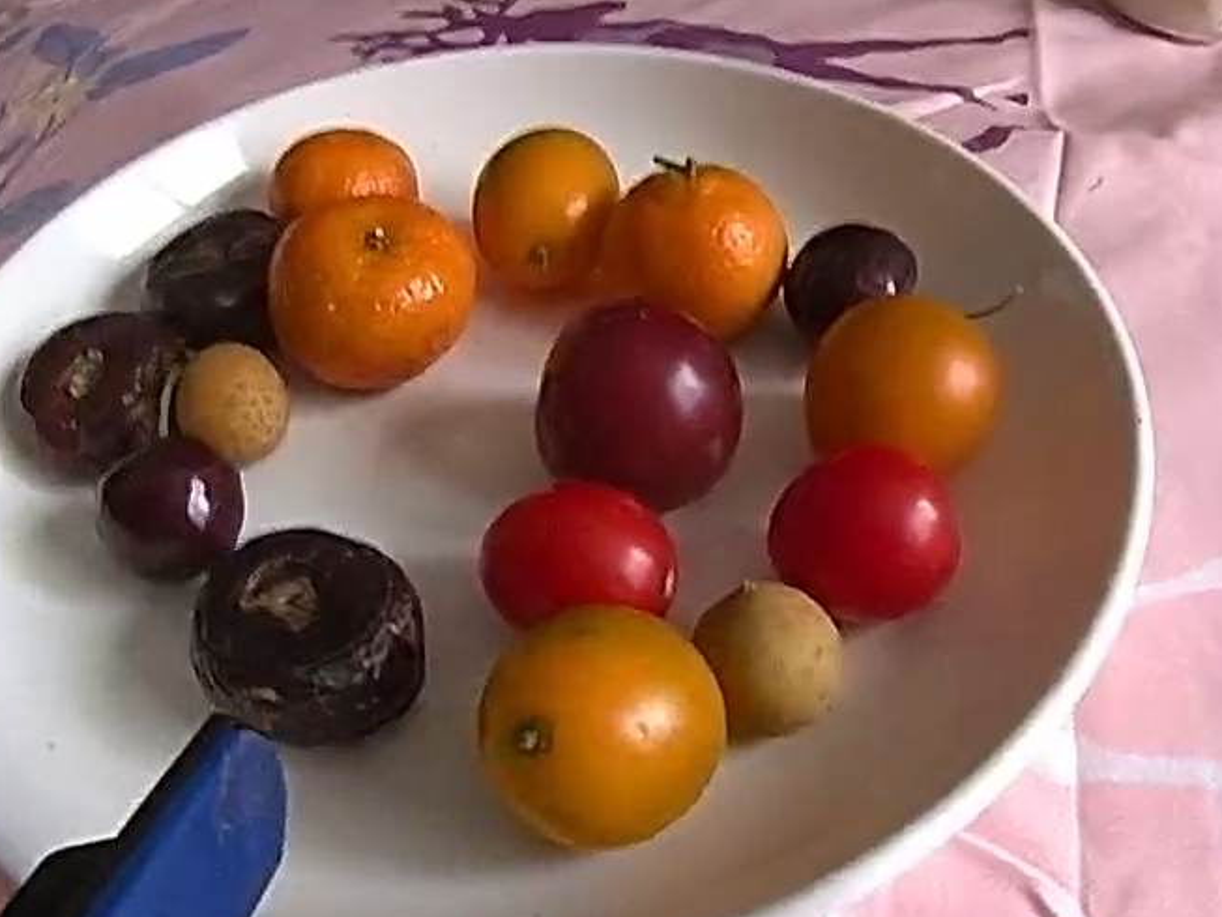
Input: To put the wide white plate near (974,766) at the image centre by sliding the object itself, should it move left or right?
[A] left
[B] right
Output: A
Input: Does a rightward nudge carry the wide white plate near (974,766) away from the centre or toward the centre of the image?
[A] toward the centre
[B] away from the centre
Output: B
